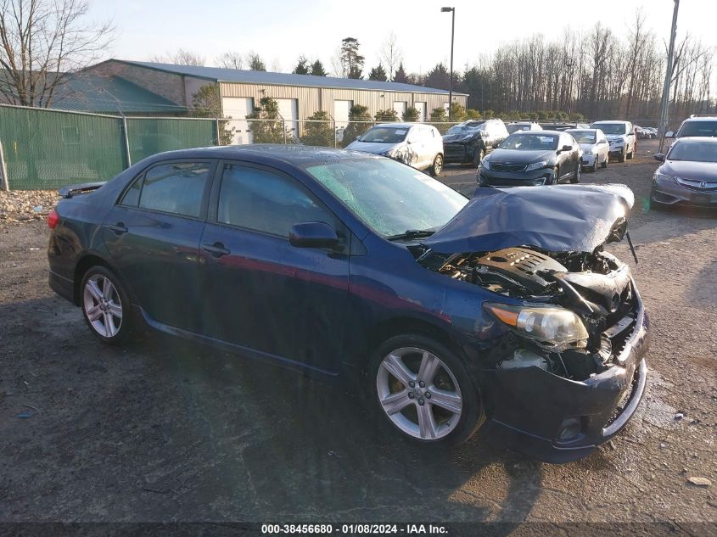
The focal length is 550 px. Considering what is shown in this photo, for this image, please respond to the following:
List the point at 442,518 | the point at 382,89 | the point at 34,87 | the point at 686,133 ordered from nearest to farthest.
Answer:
the point at 442,518 → the point at 686,133 → the point at 34,87 → the point at 382,89

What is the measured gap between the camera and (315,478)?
2.96 m

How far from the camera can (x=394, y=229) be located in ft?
11.7

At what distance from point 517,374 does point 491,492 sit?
25.4 inches

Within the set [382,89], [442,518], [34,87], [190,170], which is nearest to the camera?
[442,518]

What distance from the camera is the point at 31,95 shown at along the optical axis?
66.5 ft

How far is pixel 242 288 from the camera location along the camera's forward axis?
12.1 feet

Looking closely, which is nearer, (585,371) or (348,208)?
(585,371)

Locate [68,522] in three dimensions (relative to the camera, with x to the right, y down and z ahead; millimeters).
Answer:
(-1393, 1218, 2650)

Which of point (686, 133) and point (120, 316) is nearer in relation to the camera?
point (120, 316)

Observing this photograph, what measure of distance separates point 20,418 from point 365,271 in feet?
8.11

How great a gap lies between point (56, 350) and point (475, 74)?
8247 cm

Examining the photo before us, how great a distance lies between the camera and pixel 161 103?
35.7 meters

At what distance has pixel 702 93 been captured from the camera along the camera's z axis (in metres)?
79.9

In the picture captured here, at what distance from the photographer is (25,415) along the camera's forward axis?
3.64 meters

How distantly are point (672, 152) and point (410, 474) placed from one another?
12.6m

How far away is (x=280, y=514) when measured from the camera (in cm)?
269

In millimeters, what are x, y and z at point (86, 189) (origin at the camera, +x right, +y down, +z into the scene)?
(-2673, -774, 5418)

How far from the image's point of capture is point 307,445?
3.27m

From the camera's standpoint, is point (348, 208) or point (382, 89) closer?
point (348, 208)

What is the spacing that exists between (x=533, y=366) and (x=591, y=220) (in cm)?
102

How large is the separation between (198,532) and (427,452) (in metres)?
1.30

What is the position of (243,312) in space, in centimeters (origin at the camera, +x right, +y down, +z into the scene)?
(-78, 30, 372)
